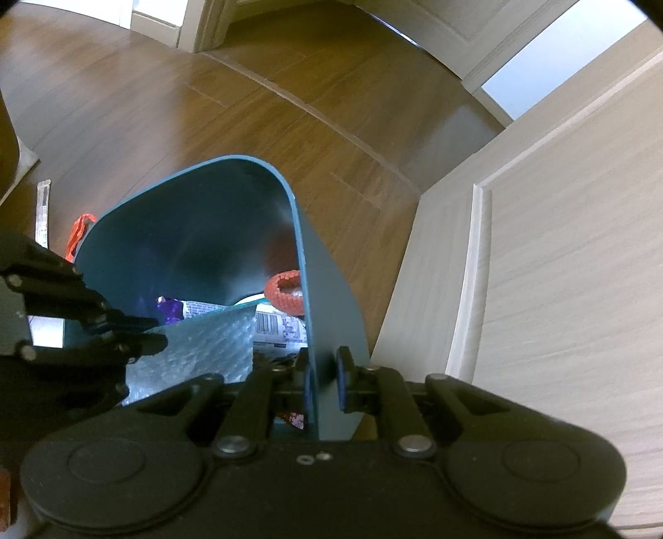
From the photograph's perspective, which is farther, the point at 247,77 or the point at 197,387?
the point at 247,77

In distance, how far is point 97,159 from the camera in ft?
1.493

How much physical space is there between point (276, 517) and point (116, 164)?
0.646 metres

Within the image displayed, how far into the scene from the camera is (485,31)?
108.2 centimetres

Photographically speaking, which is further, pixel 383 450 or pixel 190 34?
pixel 190 34

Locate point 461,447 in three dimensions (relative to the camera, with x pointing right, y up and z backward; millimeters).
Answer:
(26, -33, -54)

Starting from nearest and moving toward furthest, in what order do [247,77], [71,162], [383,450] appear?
[383,450]
[71,162]
[247,77]

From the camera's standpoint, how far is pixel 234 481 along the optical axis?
45mm

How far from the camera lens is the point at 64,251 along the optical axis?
387mm

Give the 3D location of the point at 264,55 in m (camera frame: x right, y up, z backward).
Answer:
(-0.197, 0.678, -0.753)

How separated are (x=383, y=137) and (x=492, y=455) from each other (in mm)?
905

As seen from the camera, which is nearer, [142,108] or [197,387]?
[197,387]

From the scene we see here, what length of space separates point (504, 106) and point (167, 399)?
6.335ft

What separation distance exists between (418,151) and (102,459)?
99.1 centimetres

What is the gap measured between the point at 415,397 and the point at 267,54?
100.6 cm

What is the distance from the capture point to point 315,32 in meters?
0.921

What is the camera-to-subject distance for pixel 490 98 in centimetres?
135.2

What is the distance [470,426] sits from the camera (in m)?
0.062

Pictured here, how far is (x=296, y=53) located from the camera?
82.0 cm

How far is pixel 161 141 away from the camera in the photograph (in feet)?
1.722

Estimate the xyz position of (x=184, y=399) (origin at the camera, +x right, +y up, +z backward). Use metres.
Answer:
(-0.041, -0.032, -0.077)

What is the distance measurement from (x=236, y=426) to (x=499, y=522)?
0.183ft

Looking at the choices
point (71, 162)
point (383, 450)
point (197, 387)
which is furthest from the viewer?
point (71, 162)
